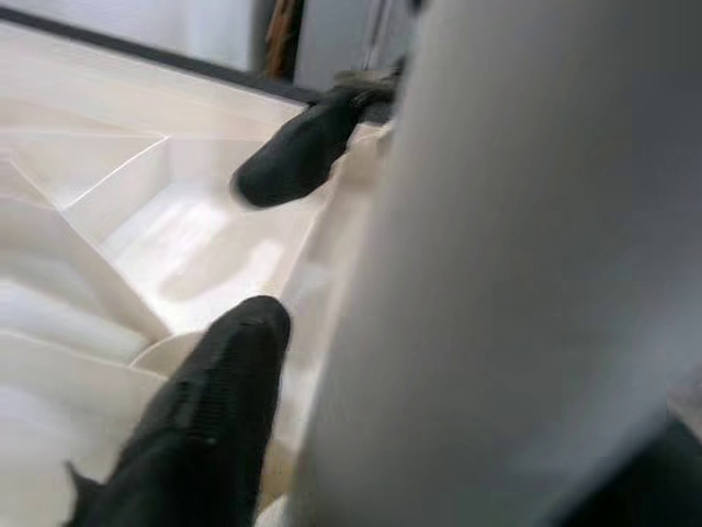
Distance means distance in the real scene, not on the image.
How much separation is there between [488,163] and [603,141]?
0.012 metres

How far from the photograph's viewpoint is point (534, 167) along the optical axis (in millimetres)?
50

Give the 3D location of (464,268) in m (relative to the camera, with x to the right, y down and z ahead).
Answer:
(0.014, 0.001, 0.058)

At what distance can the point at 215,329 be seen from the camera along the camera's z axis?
0.265 ft

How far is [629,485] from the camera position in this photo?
0.064 metres

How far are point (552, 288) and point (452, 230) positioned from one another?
14mm

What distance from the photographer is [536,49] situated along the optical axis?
4.6 cm

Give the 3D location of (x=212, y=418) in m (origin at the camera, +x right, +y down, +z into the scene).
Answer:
(-0.020, 0.022, 0.063)

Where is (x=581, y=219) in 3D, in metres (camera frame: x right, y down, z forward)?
(0.026, -0.005, 0.050)

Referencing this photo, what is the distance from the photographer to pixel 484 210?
54 mm

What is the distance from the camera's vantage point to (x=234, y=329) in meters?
0.080

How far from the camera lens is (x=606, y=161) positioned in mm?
47

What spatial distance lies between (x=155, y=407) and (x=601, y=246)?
64 millimetres

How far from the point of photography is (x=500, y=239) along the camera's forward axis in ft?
0.179

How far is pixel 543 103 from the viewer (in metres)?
0.047
